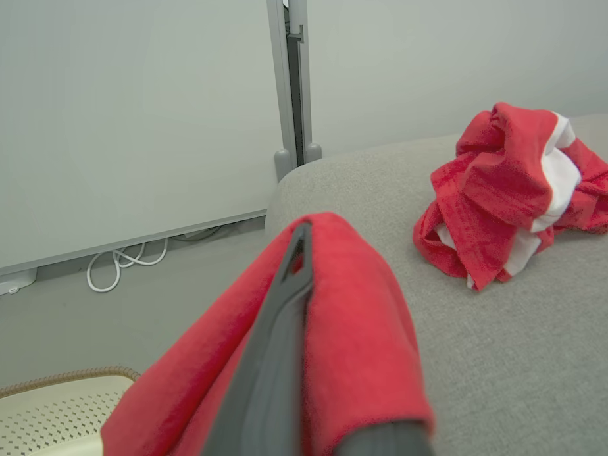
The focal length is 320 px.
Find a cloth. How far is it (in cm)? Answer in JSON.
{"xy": [525, 187], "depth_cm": 20.7}
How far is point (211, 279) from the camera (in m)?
0.78
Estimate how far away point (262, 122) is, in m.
0.72
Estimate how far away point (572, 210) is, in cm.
26.8
